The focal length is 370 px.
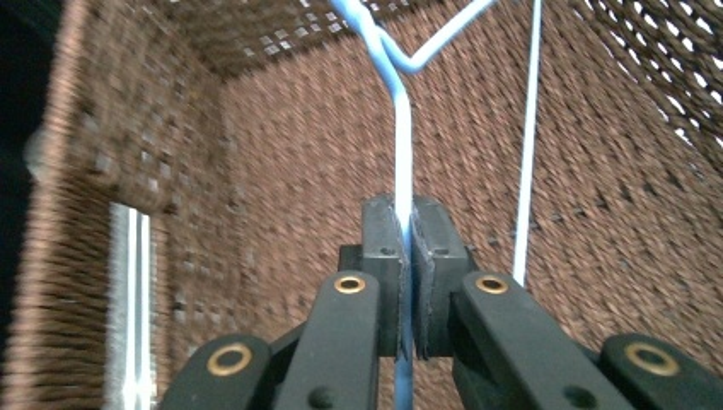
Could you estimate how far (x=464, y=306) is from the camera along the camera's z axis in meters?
0.070

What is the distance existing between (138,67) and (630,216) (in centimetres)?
26.8

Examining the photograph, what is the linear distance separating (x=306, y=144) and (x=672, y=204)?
208mm

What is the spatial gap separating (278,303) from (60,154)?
0.124m

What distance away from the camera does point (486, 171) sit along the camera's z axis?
0.214 metres

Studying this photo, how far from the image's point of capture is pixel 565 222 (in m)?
0.194

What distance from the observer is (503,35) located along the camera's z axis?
245 mm

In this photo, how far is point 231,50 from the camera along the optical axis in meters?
0.267

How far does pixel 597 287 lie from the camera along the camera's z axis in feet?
0.588

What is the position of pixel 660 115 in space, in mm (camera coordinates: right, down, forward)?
(165, -50, 202)

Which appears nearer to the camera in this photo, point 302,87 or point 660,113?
point 660,113

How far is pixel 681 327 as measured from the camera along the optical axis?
0.546 ft

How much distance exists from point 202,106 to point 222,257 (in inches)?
4.12

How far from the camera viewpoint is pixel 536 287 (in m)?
0.186

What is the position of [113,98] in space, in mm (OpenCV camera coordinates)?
(-117, -50, 173)

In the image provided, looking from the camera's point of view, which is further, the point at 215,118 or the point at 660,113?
the point at 215,118

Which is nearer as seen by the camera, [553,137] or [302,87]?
[553,137]
